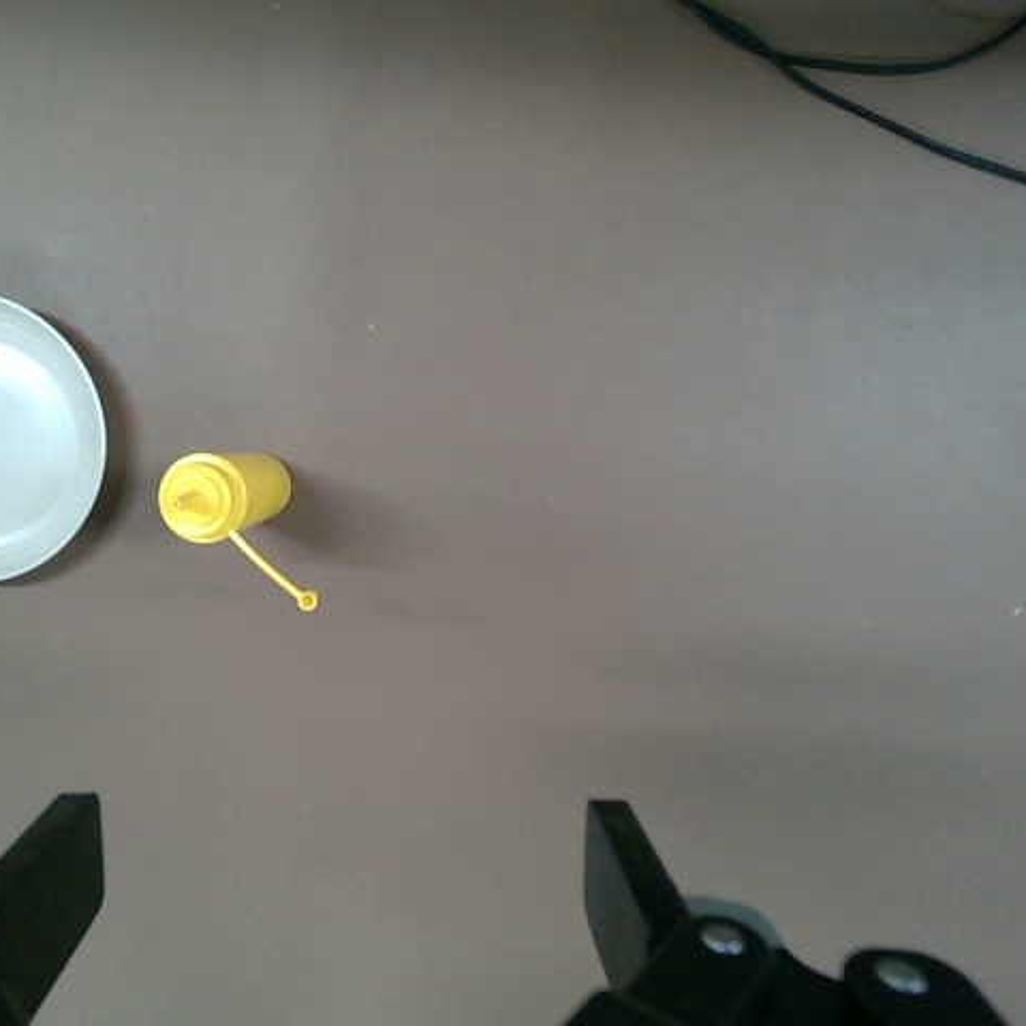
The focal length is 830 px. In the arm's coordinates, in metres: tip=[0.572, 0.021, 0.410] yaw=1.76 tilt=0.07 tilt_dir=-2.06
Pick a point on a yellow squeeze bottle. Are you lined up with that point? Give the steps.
Yellow squeeze bottle: at (212, 492)
Spot straight below the gripper: (417, 560)
Offset right in the image ≈ -0.098 m
Offset up in the image ≈ 0.054 m
Image right, in the arm's axes = (cos(yaw), sin(yaw)) = (cos(1.76), sin(1.76)) = (-0.188, 0.982)
Image up, in the arm's axes = (-sin(yaw), cos(yaw)) = (-0.982, -0.188)
Move = offset right × image right + offset up × image up = -0.098 × (-0.188, 0.982) + 0.054 × (-0.982, -0.188) = (-0.035, -0.106) m
Goal = tip + move = (0.572, 0.021) + (-0.035, -0.106) = (0.537, -0.085) m
Distance to move = √((-0.035)² + (-0.106)²) = 0.112 m
Lined up (within 0.02 m)? 0.112 ≥ 0.02, so no
